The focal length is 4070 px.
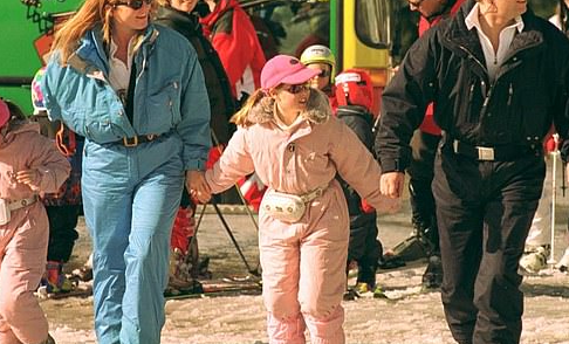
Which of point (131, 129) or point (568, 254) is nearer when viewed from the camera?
point (131, 129)

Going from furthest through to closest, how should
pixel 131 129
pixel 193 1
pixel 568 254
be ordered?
1. pixel 568 254
2. pixel 193 1
3. pixel 131 129

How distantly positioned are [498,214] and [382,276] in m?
9.42

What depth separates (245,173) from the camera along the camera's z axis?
17.8 meters

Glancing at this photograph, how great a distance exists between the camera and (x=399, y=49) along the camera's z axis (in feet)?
136

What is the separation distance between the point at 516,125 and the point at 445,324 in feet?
17.7

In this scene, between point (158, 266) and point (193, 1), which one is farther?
point (193, 1)

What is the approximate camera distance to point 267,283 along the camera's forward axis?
1758 cm

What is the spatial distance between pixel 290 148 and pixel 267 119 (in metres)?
0.18

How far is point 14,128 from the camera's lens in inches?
710

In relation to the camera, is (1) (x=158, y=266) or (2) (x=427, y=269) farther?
(2) (x=427, y=269)

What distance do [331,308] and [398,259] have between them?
10.3m

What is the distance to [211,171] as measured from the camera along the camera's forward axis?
704 inches

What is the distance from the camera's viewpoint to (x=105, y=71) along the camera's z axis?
1753 cm

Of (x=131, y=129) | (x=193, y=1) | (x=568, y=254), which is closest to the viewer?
(x=131, y=129)

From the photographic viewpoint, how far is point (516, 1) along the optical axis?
16849 millimetres

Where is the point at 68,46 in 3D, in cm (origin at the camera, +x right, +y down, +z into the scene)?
(-93, -54, 1756)

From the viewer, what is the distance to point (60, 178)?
17.8 metres

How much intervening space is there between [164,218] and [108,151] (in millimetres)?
386

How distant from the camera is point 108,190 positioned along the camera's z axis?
17560 millimetres

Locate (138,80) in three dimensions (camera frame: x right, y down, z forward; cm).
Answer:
(-63, -39, 1748)

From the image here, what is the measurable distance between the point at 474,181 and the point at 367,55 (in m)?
14.3

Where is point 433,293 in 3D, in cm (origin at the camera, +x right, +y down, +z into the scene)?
(90, 73, 2467)
